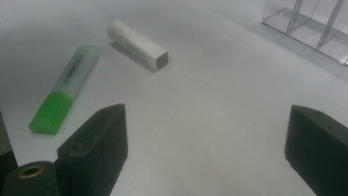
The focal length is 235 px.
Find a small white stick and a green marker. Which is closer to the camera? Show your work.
Small white stick: at (137, 44), depth ~ 26.6 cm
Green marker: at (64, 88), depth ~ 23.8 cm
Comparison: 23.8 < 26.6
Answer: green marker
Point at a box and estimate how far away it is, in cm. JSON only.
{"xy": [333, 21], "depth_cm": 24.4}
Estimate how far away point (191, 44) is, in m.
0.29
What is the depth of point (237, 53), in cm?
28.0
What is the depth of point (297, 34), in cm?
28.5
